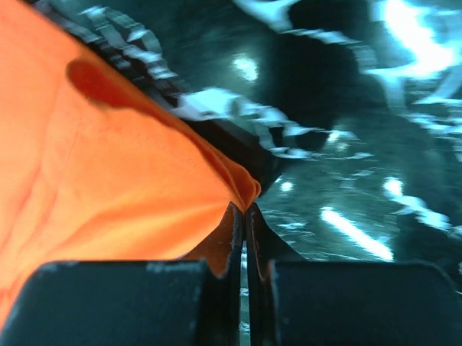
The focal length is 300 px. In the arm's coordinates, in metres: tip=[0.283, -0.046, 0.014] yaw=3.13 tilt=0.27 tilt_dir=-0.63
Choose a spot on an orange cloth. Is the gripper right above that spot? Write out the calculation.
Orange cloth: at (108, 179)
Spot straight below the gripper: (247, 199)
Gap right in the image ≈ -0.075 m
Gap up in the image ≈ 0.004 m
Image right, in the arm's axes = (cos(yaw), sin(yaw)) = (cos(3.13), sin(3.13)) = (-1.000, 0.012)
Image up, in the arm's axes = (-sin(yaw), cos(yaw)) = (-0.012, -1.000)
Move = gap right × image right + gap up × image up = -0.075 × (-1.000, 0.012) + 0.004 × (-0.012, -1.000) = (0.075, -0.005) m
New position = tip + move = (0.283, -0.046) + (0.075, -0.005) = (0.358, -0.051) m
Distance to move = √(0.075² + (-0.005)²) = 0.075 m
Lined up (within 0.02 m)? 0.075 ≥ 0.02, so no
